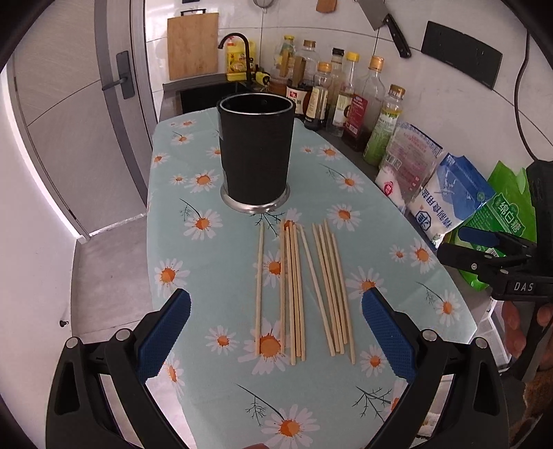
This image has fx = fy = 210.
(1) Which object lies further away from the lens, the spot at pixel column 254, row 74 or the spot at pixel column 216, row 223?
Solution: the spot at pixel column 254, row 74
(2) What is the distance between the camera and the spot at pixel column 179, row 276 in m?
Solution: 0.261 m
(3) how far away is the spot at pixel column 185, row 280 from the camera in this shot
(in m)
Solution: 0.258 m
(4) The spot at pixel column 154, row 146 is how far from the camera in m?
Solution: 0.457 m
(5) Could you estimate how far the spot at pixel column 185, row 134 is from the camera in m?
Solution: 0.491 m
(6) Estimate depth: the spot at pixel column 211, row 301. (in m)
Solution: 0.246 m
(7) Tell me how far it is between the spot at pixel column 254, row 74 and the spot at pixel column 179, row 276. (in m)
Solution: 1.033 m
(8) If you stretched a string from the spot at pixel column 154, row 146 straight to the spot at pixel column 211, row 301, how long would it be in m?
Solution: 0.442 m
